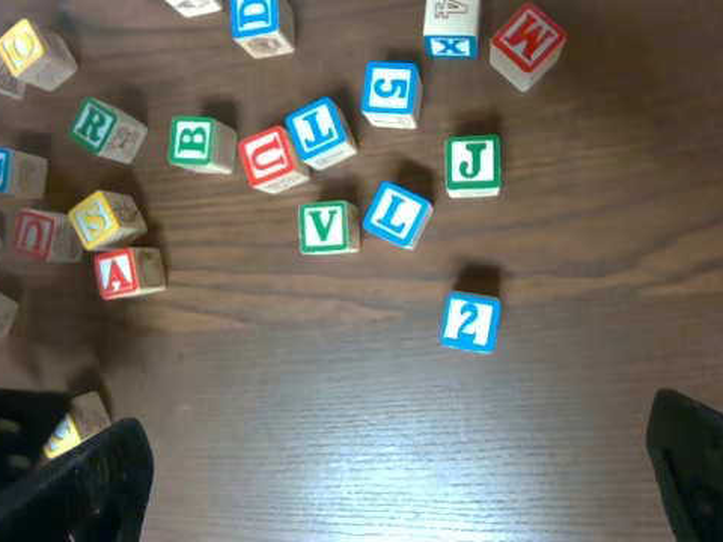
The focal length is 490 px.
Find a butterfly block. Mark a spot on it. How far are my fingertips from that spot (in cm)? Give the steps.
Where the fingertips would meet: pixel (382, 448), depth ≈ 9.5 cm
Butterfly block: pixel (109, 133), depth ≈ 31.8 cm
Ahead = object depth - fingertip depth = 31.8 - 9.5 = 22.3 cm
Right of the fingertips ≈ -18.0 cm
Down from the fingertips ≈ -12.3 cm
Distance = √(ahead² + right² + down²) = √(22.3² + (-18.0)² + (-12.3)²) = 31.2 cm
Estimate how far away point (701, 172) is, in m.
0.279
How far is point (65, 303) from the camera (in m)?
0.359
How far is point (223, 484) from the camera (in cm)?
33.6
